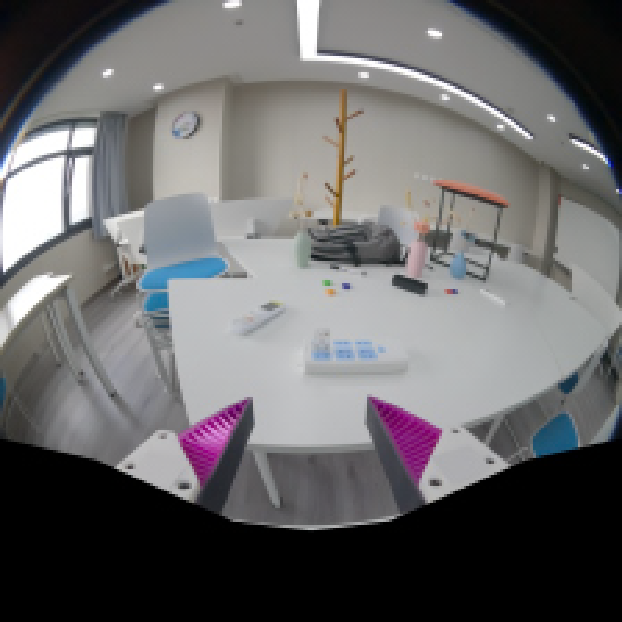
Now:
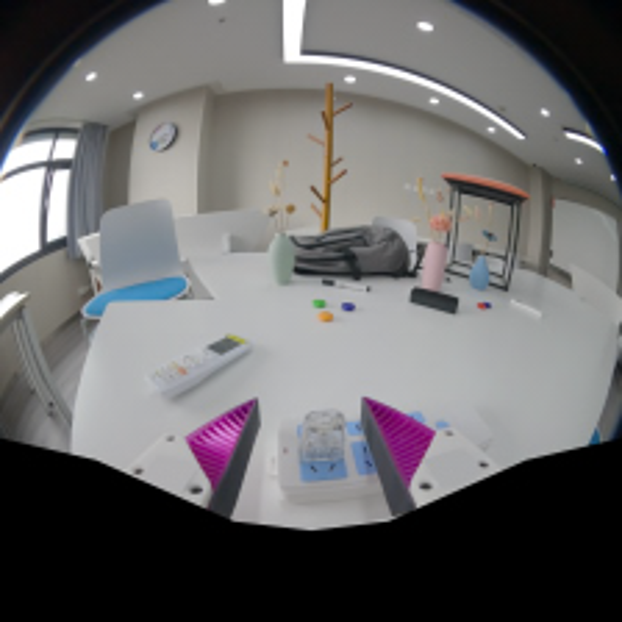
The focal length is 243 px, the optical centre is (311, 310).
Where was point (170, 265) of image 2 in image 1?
[207, 247]
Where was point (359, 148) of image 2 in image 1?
[372, 139]
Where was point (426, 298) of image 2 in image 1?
[404, 283]
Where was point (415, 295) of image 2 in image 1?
[395, 280]
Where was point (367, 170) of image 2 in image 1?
[380, 160]
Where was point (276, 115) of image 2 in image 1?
[294, 105]
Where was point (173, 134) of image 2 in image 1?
[195, 123]
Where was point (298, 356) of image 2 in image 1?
[312, 314]
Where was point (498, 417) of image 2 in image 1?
[425, 357]
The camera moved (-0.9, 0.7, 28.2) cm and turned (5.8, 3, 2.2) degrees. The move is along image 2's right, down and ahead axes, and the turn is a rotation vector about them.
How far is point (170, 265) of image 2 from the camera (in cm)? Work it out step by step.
Same point in image 1: (207, 247)
Lens distortion: too large to triangulate
Estimated depth: about 97.8 cm
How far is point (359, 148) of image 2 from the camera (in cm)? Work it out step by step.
Same point in image 1: (372, 139)
Lens distortion: too large to triangulate
Estimated depth: about 238.4 cm
